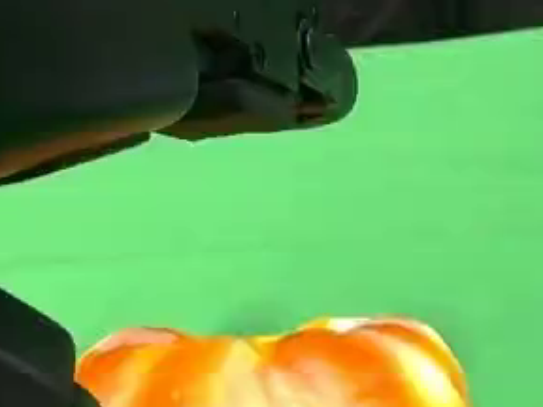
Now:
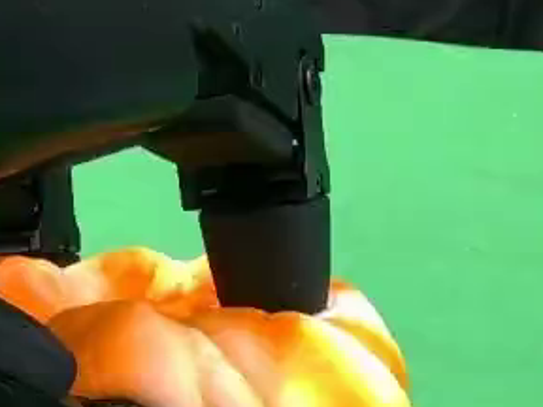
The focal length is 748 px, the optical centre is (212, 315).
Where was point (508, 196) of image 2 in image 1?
[480, 179]
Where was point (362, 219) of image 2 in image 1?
[355, 226]
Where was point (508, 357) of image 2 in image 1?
[509, 322]
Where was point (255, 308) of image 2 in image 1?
moved
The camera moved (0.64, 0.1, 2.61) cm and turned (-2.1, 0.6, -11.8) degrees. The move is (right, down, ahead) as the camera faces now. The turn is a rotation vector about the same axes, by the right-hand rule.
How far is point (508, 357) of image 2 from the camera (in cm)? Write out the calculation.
In image 1: (509, 322)
Lens distortion: small
With the camera's turn undone = (509, 322) rotated by (2.1, -0.6, 11.8) degrees = (495, 354)
Shift in x = 495 - 508 = -13 px
Pixels from centre = 495 - 212 = 283 px
Depth = (focal length * move right - pixels from centre * move ahead) / shift = (748 * 0.64 - 283 * 2.61) / (-13) = (478.72 - 738.63) / (-13) = -259.91 / (-13) = 20.0 cm
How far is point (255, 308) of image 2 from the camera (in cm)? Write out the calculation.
In image 1: it moved, so can't triangulate
Depth: about 13.7 cm
